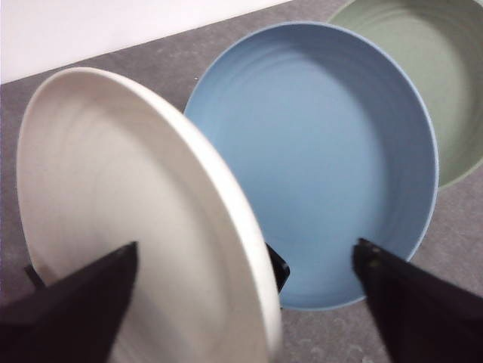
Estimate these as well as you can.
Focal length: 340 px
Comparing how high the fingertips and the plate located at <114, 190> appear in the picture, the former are lower.
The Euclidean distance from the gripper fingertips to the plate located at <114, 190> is 97 millimetres.
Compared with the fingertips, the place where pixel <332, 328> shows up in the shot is lower.
